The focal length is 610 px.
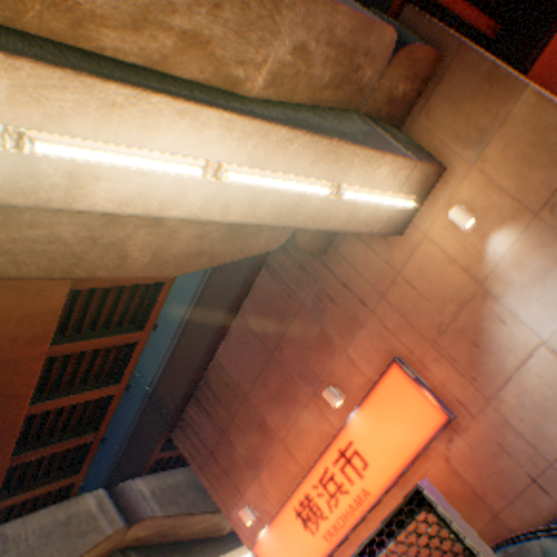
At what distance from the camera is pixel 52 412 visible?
14.2 m

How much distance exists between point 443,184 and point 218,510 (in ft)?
41.0

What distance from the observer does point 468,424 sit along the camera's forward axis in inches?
436

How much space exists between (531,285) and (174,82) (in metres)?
6.65

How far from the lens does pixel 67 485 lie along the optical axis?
16.8m

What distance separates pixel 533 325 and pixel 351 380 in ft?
13.3

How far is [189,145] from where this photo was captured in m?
7.48

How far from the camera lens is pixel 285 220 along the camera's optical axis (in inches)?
374

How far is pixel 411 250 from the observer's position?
11960 millimetres

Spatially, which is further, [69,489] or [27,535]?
[69,489]

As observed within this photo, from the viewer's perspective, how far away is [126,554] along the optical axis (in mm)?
17444

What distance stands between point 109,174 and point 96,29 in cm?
140

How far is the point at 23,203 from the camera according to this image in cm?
661

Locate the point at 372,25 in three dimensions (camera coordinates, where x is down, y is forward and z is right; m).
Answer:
(-3.73, 9.87, 1.45)

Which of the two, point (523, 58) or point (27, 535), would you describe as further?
point (27, 535)

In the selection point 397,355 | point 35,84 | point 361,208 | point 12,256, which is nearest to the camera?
point 35,84

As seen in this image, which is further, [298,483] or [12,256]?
[298,483]

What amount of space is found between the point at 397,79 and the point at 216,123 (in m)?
5.14

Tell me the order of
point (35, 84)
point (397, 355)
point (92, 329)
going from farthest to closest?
point (92, 329), point (397, 355), point (35, 84)

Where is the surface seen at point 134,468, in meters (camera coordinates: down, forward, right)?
(6.05, 18.72, -4.53)

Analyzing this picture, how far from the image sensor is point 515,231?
10.6 metres

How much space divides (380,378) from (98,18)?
8199 millimetres

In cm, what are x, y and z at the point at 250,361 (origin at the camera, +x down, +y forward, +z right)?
(213, 1500, -67)
